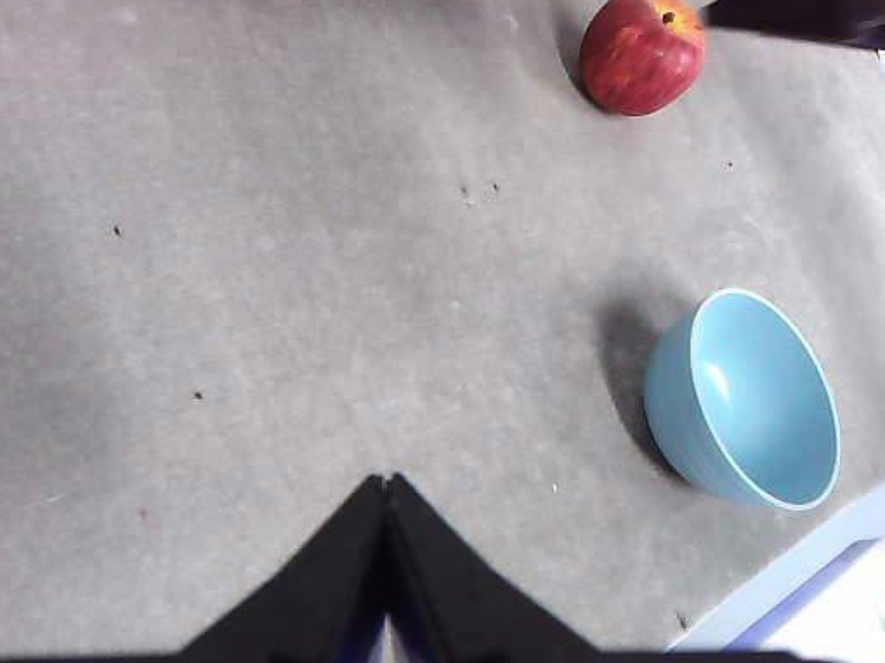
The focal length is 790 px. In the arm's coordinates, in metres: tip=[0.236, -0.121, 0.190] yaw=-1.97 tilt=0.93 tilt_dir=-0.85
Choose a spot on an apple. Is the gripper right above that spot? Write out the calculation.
Apple: pixel (642, 49)
Where the gripper would land: (116, 637)
Error right in the image ≈ 0.254 m
Error up in the image ≈ 0.340 m
Image right, in the arm's axes = (cos(yaw), sin(yaw)) = (cos(-1.97), sin(-1.97)) = (-0.389, -0.921)
Image up, in the arm's axes = (-sin(yaw), cos(yaw)) = (0.921, -0.389)
Move = error right × image right + error up × image up = 0.254 × (-0.389, -0.921) + 0.340 × (0.921, -0.389) = (0.214, -0.366) m
New position = tip + move = (0.236, -0.121) + (0.214, -0.366) = (0.450, -0.487) m
Distance to move = √(0.214² + (-0.366)²) = 0.424 m
Lined up (within 0.02 m)? 0.424 ≥ 0.02, so no
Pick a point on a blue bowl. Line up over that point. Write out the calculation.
Blue bowl: pixel (740, 401)
Where the gripper would land: (116, 637)
Error right in the image ≈ 0.349 m
Error up in the image ≈ 0.146 m
Image right, in the arm's axes = (cos(yaw), sin(yaw)) = (cos(-1.97), sin(-1.97)) = (-0.389, -0.921)
Image up, in the arm's axes = (-sin(yaw), cos(yaw)) = (0.921, -0.389)
Move = error right × image right + error up × image up = 0.349 × (-0.389, -0.921) + 0.146 × (0.921, -0.389) = (-0.001, -0.378) m
New position = tip + move = (0.236, -0.121) + (-0.001, -0.378) = (0.235, -0.499) m
Distance to move = √((-0.001)² + (-0.378)²) = 0.378 m
Lined up already (within 0.02 m)? 0.378 ≥ 0.02, so no
